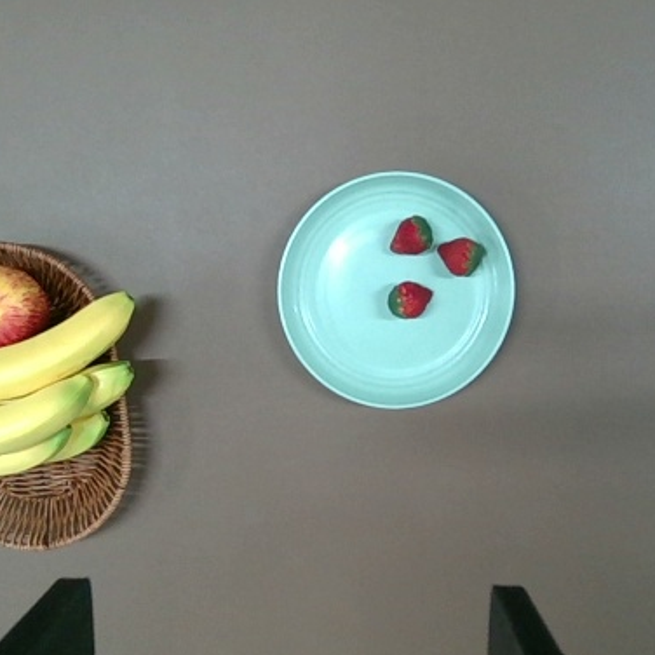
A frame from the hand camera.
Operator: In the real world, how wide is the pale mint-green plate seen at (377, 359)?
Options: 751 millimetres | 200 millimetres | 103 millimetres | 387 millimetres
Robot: 200 millimetres
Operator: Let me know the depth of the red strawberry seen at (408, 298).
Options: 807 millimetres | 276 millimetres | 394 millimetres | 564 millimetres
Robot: 564 millimetres
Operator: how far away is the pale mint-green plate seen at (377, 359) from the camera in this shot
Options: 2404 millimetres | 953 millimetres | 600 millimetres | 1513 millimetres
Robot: 600 millimetres
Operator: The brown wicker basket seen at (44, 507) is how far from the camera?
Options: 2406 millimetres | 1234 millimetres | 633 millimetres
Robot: 633 millimetres
